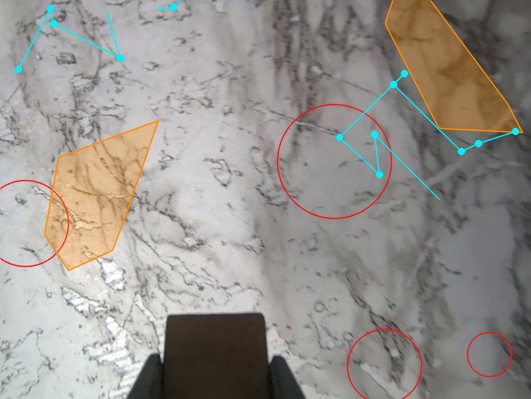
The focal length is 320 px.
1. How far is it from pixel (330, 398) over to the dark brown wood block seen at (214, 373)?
roughly 12.0 centimeters
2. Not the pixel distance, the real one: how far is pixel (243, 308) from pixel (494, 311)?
roughly 13.2 centimeters
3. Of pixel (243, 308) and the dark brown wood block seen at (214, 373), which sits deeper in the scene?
pixel (243, 308)
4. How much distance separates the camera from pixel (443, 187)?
roughly 17.4 centimeters
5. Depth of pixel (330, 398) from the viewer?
roughly 18.2 centimeters
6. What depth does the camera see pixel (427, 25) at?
roughly 16.2 centimeters
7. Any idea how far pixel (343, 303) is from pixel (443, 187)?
roughly 7.4 centimeters
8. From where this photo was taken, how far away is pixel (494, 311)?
roughly 18.7 centimeters
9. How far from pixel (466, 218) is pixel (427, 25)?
roughly 9.1 centimeters
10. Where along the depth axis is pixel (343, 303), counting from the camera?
roughly 17.5 centimeters
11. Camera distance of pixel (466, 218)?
roughly 17.8 centimeters
